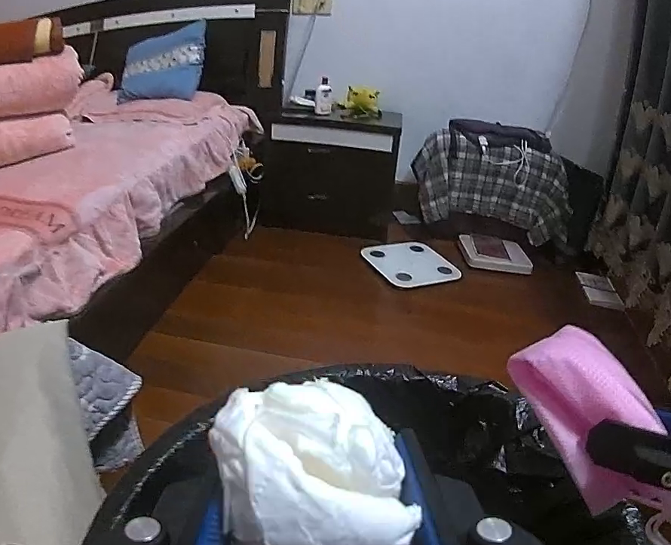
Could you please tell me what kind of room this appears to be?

It appears to be a bedroom.

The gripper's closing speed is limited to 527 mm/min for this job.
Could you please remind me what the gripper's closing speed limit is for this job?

The gripper's closing speed limit is 527 mm/min.

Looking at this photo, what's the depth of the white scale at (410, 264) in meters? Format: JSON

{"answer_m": 1.65}

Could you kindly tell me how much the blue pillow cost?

I'm sorry, but I can't tell its price from the photo.

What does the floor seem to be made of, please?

Brown wood

